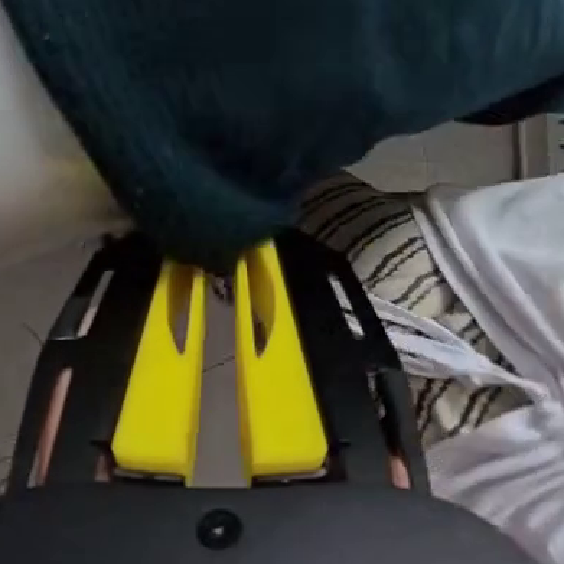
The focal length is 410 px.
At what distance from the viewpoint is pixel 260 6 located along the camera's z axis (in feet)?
0.33

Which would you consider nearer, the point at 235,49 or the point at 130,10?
the point at 130,10

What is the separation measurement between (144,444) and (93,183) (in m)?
0.08

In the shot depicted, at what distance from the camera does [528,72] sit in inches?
9.25

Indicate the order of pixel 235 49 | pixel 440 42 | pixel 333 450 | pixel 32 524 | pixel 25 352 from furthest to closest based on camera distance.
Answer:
pixel 25 352, pixel 440 42, pixel 235 49, pixel 333 450, pixel 32 524

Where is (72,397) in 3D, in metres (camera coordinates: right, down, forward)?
(-0.038, 0.023, 0.068)

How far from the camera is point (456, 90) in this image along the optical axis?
0.616 ft

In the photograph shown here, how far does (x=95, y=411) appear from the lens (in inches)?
2.66

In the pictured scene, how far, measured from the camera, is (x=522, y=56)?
21.1cm

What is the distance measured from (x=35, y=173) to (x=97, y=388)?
61mm

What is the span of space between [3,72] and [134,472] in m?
0.09

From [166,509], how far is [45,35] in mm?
99

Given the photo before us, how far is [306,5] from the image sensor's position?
0.11 meters

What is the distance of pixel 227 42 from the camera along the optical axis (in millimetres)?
101

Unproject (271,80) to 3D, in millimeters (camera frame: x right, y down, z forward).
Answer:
(-2, -62, 115)

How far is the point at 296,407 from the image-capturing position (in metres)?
0.07

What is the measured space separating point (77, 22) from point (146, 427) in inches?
3.54

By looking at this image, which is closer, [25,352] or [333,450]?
[333,450]

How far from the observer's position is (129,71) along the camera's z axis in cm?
8.7

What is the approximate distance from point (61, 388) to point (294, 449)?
4.4 cm

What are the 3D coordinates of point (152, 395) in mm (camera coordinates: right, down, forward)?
(-23, 22, 72)

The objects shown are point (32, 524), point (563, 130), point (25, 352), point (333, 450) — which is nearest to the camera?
point (32, 524)

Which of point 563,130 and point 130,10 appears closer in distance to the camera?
point 130,10
